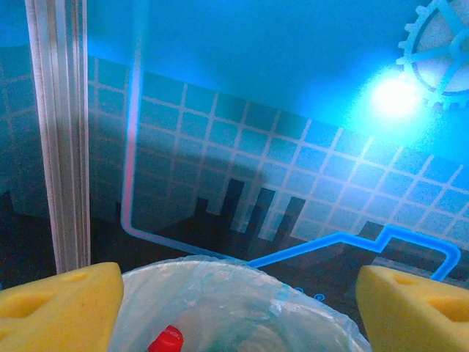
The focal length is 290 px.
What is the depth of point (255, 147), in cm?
35.7
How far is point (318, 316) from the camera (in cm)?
22.6
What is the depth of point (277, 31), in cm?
29.2
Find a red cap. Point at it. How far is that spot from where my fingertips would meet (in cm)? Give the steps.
Where the fingertips would meet: pixel (238, 280), depth ≈ 9.3 cm
Red cap: pixel (167, 339), depth ≈ 26.2 cm
Ahead = object depth - fingertip depth = 26.2 - 9.3 = 16.9 cm
Right of the fingertips ≈ -6.3 cm
Down from the fingertips ≈ 11.8 cm
Total distance = √(ahead² + right² + down²) = √(16.9² + (-6.3)² + 11.8²) = 21.6 cm
